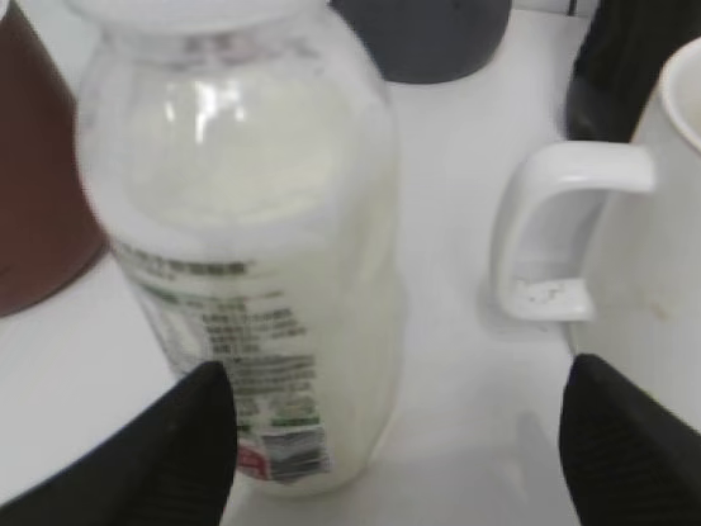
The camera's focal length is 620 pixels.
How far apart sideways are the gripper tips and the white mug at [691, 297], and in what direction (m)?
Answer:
Right by 0.065 m
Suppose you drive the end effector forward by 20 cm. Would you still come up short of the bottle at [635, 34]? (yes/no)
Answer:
No
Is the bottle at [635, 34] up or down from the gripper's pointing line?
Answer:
Up
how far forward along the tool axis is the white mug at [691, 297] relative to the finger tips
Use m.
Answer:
0.024 m
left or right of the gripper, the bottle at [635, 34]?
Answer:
Right
